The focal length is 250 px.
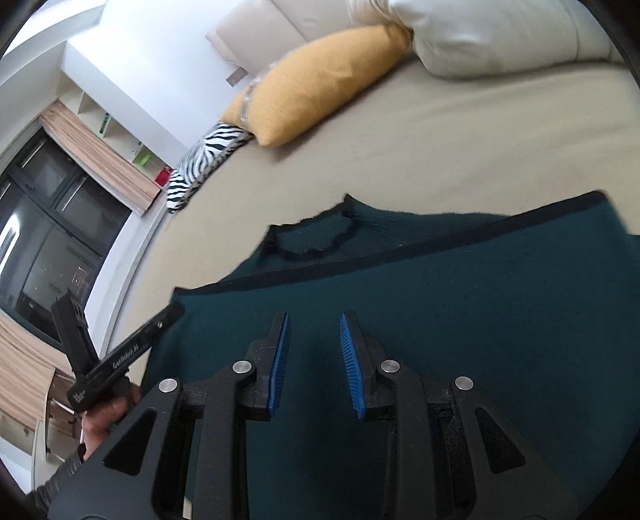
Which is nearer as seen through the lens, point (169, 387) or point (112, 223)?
point (169, 387)

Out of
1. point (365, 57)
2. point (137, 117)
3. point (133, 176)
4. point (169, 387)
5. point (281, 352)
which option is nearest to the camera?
point (169, 387)

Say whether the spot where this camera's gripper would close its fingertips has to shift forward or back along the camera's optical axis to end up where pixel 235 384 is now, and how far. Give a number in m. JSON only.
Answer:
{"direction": "back", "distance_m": 0.062}

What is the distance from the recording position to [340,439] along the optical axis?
4.23 inches

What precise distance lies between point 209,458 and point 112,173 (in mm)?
2752

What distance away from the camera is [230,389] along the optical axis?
6.5cm

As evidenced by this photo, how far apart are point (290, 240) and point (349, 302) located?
9.0cm

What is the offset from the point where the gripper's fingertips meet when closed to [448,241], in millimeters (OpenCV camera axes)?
(79, -49, 4)

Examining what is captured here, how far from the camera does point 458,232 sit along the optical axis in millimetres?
132

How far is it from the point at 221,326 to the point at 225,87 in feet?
6.49

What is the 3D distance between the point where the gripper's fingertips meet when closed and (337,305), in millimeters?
30

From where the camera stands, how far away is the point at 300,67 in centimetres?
29.5

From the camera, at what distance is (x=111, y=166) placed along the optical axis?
5.564 feet

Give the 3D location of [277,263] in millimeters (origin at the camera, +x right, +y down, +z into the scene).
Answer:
(-32, 1, 210)

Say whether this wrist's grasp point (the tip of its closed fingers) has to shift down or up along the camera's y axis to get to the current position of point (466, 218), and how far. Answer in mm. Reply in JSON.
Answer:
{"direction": "up", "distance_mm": 63}

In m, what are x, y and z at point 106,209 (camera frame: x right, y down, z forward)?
(-2.194, -0.552, 1.881)

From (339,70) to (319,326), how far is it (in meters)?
0.36

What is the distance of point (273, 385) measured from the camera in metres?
0.07

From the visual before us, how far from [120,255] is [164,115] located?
4.490 feet

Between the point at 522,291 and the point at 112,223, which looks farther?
the point at 112,223

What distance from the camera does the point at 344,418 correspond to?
11.2cm

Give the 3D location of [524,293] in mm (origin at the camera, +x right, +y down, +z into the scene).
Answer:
(105, 16, 91)

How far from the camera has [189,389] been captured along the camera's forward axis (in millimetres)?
65

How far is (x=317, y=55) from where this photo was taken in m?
0.29

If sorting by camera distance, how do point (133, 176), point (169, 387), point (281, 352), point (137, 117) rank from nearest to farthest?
point (169, 387)
point (281, 352)
point (137, 117)
point (133, 176)

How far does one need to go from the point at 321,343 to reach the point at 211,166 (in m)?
0.59
